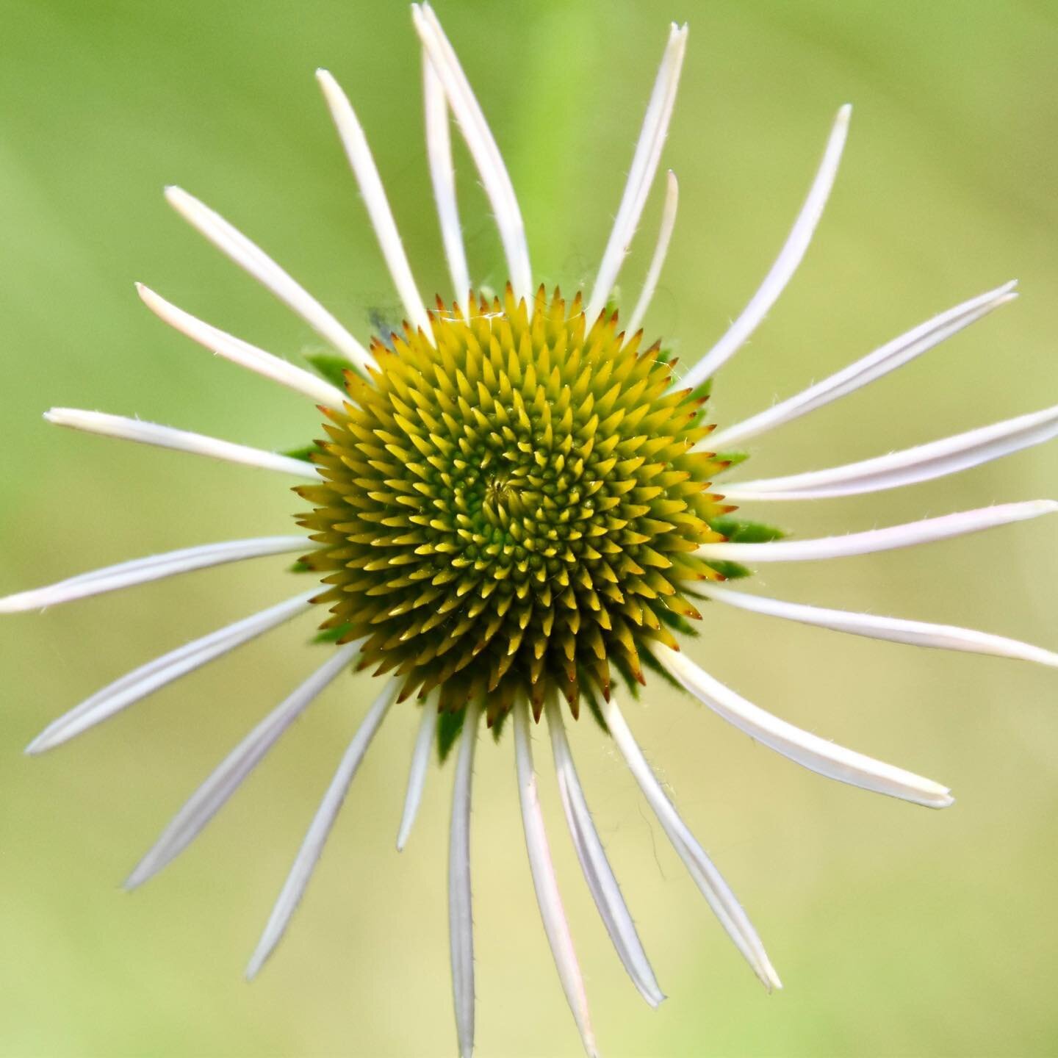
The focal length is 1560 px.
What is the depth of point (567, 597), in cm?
9.3
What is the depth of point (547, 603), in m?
0.093
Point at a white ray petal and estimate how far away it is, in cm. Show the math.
Location: (865, 369)
Endpoints: (696, 445), (1014, 283)
Size in pixels = sqrt((1014 - 696)^2 + (445 - 283)^2) = 357 px
Real size: about 2.2 cm
Depth = focal length * real size / size in pixels = 1560 * 2.2 / 357 = 9.6 cm
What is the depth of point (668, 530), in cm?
9.5
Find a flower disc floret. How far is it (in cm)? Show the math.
Location: (510, 504)
Endpoints: (380, 672), (640, 336)
Size in pixels = sqrt((640 - 380)^2 + (672 - 336)^2) = 425 px
Real size: about 2.6 cm
Depth = focal length * real size / size in pixels = 1560 * 2.6 / 425 = 9.5 cm
